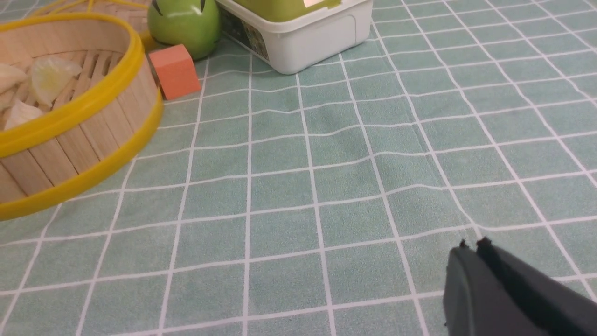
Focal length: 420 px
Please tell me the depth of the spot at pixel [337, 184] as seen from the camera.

306 millimeters

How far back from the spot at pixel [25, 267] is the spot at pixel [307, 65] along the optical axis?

151 millimeters

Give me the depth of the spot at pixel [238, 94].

407 millimeters

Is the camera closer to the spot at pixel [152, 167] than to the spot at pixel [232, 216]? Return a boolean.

false

